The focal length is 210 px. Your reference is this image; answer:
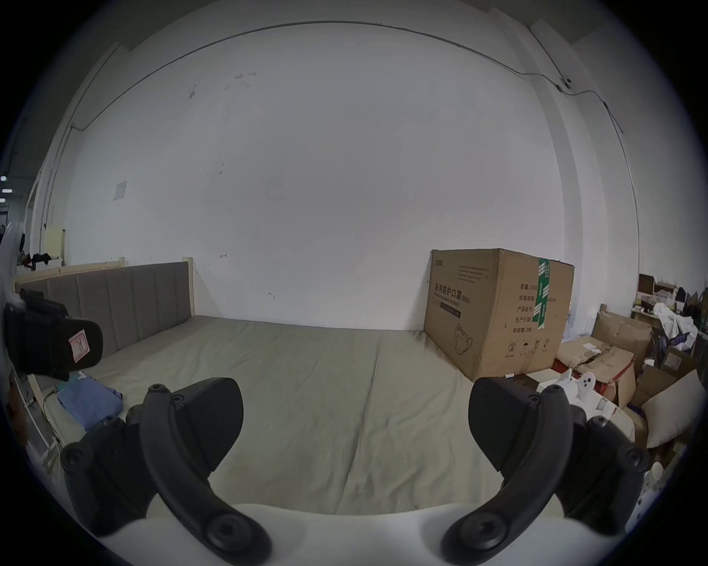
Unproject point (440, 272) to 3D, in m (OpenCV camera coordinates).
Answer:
(0.455, -0.056, 1.044)

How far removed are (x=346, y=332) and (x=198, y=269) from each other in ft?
3.313

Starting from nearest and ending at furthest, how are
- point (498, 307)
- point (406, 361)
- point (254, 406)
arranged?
point (254, 406) < point (498, 307) < point (406, 361)

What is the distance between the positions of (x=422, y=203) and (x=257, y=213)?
950 mm

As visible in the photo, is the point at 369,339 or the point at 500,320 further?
the point at 369,339

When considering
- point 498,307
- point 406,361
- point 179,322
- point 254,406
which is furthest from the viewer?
point 179,322

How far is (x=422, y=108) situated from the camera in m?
1.006

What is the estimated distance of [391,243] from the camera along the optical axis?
1141 millimetres

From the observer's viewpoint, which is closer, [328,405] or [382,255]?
[328,405]

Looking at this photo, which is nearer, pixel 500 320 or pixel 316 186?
pixel 500 320

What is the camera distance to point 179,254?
3.509 feet

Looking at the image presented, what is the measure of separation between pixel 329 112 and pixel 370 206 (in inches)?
27.01

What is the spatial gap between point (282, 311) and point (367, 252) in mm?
595

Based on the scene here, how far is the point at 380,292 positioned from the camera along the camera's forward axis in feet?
3.854

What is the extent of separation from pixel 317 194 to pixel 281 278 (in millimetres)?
515

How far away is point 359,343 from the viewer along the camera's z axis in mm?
967

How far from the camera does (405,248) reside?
1.146 metres

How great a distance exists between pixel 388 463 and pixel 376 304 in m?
0.897

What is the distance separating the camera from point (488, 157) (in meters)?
1.047

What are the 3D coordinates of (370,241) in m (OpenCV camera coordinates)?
(0.089, -0.233, 1.135)

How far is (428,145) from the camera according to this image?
1.049 m

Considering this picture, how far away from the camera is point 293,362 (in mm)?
734

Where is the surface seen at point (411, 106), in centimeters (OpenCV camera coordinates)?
(37.5, -114.6, 100.5)
